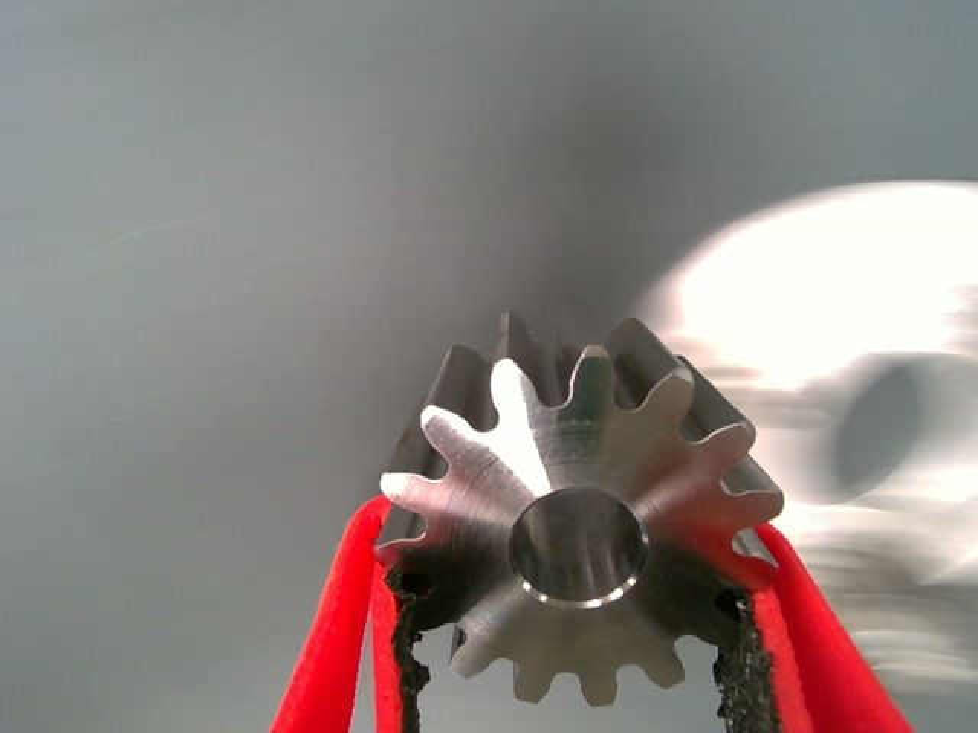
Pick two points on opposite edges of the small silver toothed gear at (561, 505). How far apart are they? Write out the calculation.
Real size ~ 4.5 cm
Edge pixels: (436, 380), (689, 633)
Size in pixels = sqrt((689 - 436)**2 + (633 - 380)**2) = 358 px
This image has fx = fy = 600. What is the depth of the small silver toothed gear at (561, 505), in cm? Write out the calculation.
Distance = focal length * real size / size in pixels = 600 * 4.5 / 358 = 7.5 cm
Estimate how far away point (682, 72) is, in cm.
14.2
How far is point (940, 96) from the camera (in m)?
0.143
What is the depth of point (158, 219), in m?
0.158
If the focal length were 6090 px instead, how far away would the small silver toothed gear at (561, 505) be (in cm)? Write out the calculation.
Distance = focal length * real size / size in pixels = 6090 * 4.5 / 358 = 76.6 cm
